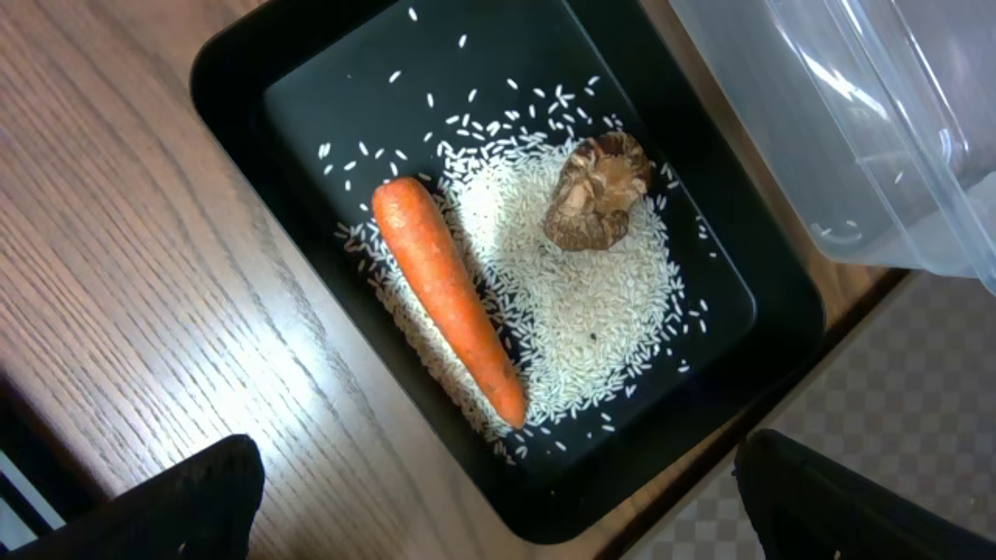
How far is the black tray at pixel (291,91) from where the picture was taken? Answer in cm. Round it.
25 centimetres
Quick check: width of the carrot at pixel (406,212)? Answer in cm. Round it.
2 centimetres
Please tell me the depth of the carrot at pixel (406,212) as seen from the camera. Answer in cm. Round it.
23 centimetres
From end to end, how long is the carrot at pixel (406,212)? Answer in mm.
132 millimetres
